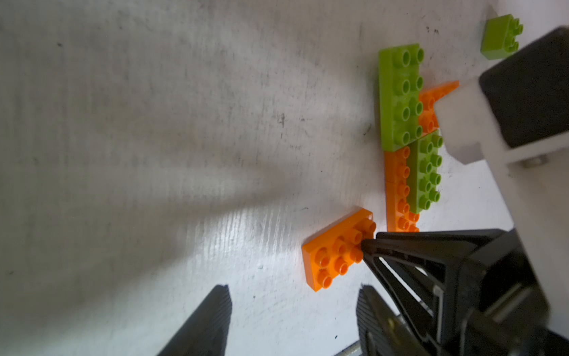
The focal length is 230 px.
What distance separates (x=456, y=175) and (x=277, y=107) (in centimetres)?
25.7

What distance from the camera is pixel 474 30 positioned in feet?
0.706

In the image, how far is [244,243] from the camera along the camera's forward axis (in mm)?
130

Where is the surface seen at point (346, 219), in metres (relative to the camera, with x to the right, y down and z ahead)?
(0.048, 0.029, 0.172)

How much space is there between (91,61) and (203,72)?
0.123ft

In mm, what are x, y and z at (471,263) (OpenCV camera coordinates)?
(86, 36, 102)

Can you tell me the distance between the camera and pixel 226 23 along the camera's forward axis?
0.099m

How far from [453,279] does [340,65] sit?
12.5 cm

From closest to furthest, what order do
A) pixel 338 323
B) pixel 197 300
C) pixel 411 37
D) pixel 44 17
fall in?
pixel 44 17
pixel 197 300
pixel 411 37
pixel 338 323

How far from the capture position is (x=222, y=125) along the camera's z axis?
0.109m

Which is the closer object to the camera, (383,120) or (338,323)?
(383,120)

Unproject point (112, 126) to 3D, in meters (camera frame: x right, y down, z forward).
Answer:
(-0.065, -0.019, 0.088)

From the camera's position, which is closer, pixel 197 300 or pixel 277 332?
pixel 197 300

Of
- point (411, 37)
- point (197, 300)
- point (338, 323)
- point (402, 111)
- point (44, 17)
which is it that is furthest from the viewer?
point (338, 323)

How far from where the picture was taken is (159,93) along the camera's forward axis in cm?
9.3

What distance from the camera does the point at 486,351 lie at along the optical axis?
8.3 cm

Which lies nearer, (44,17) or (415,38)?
(44,17)

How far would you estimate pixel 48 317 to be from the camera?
9.2 centimetres

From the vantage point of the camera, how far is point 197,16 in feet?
0.306

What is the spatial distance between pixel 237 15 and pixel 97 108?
6.7 centimetres

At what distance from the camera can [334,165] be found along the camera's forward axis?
15.4 cm

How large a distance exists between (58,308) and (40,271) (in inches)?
0.64

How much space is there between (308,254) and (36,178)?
13.0cm
